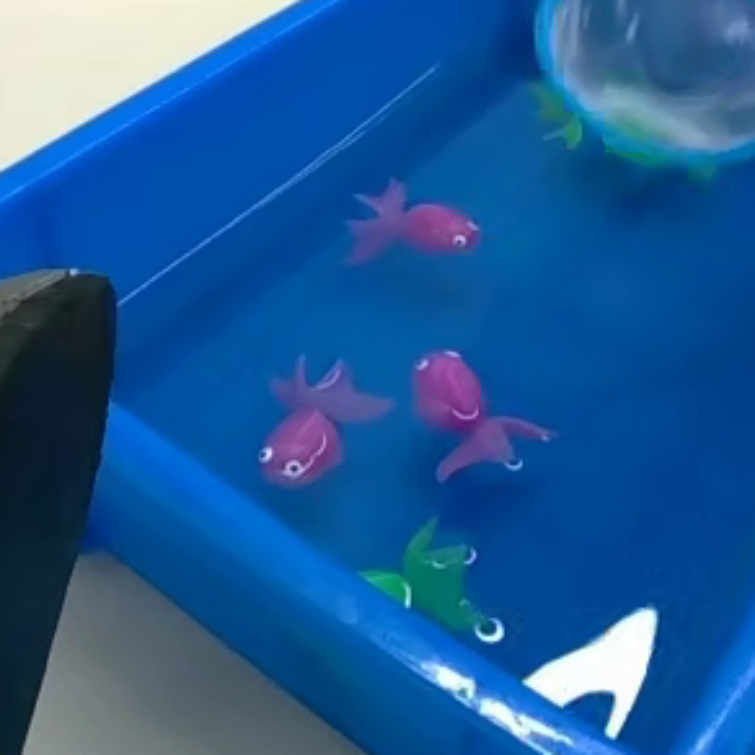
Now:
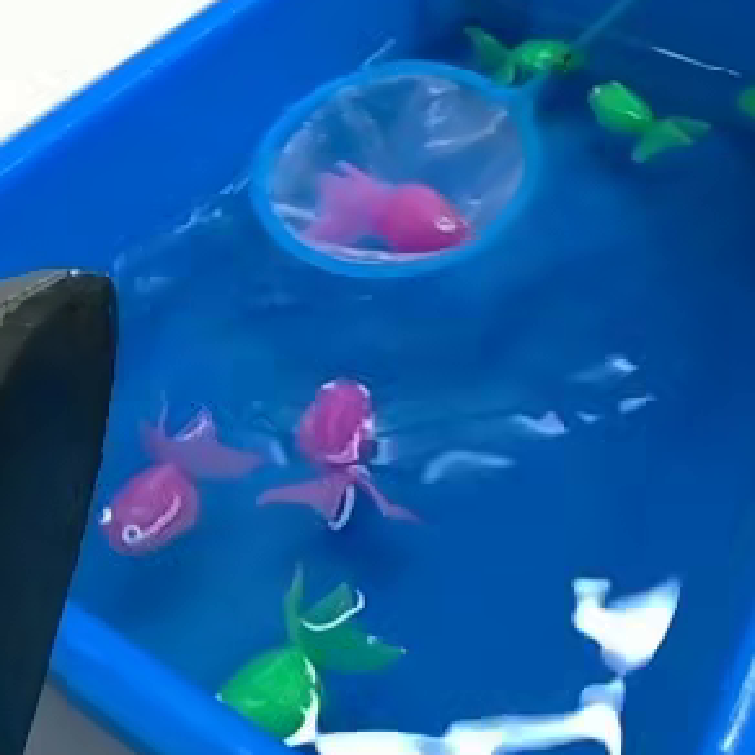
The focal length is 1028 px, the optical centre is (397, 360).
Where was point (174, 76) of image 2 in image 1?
[283, 52]
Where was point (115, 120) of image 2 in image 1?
[227, 88]
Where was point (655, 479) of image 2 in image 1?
[696, 452]
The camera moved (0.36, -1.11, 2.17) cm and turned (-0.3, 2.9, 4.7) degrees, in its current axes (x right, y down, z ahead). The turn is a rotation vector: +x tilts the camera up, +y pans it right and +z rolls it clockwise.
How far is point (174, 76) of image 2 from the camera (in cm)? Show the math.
In image 1: (283, 52)
Lens distortion: small
Without the rotation = (283, 52) rotated by (0.3, -2.9, -4.7) degrees = (204, 56)
Parallax in x = 204 - 174 = 30 px
Pixels from centre = 204 - 397 = -193 px
Depth = (focal length · move right - pixels from centre · move ahead) / parallax = (1028 · 0.36 - (-193) · 2.17) / 30 = (370.08 - (-418.81)) / 30 = 788.89 / 30 = 26.3 cm
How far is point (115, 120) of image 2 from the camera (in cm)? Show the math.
In image 1: (227, 88)
Lens distortion: small
Without the rotation = (227, 88) rotated by (0.3, -2.9, -4.7) degrees = (151, 97)
Parallax in x = 151 - 115 = 36 px
Pixels from centre = 151 - 397 = -246 px
Depth = (focal length · move right - pixels from centre · move ahead) / parallax = (1028 · 0.36 - (-246) · 2.17) / 36 = (370.08 - (-533.82)) / 36 = 903.9 / 36 = 25.1 cm
